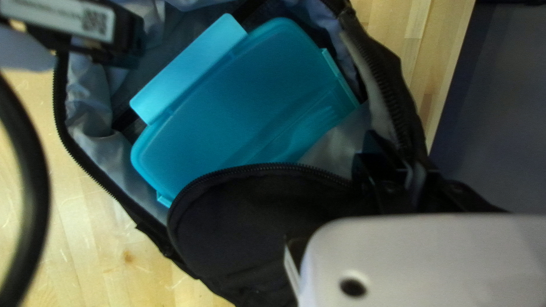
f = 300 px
Prompt: Depth of pixel (174, 44) from the viewer?
Response: 270 mm

Prompt: nearer the camera? pixel (40, 41) or pixel (531, 279)
Response: Pixel (531, 279)

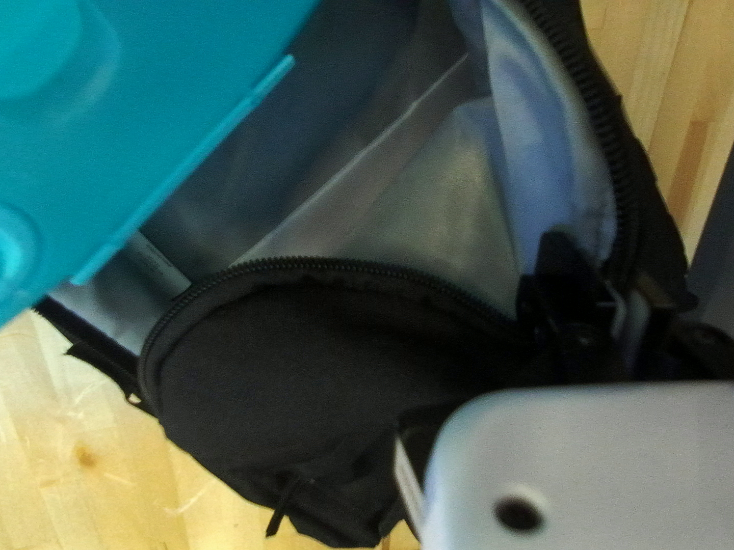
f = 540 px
Prompt: Depth of pixel (81, 374) from the viewer?
Response: 328 mm

Prompt: nearer the camera? pixel (427, 307) or pixel (648, 502)
Response: Pixel (648, 502)

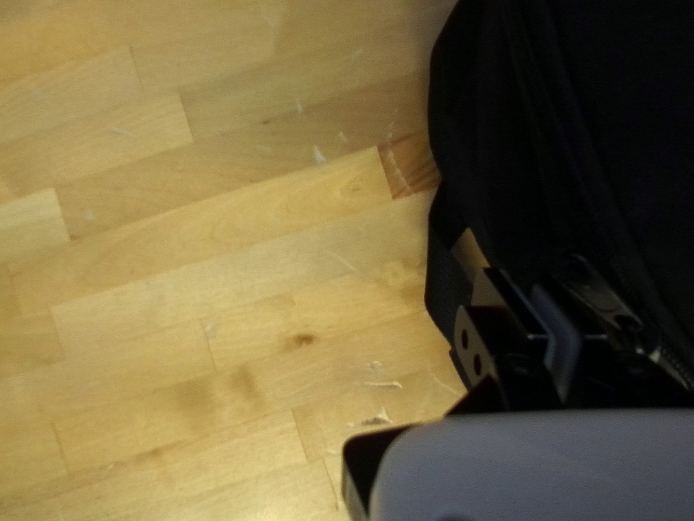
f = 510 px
Prompt: Depth of pixel (418, 181) from the viewer?
Response: 255 mm

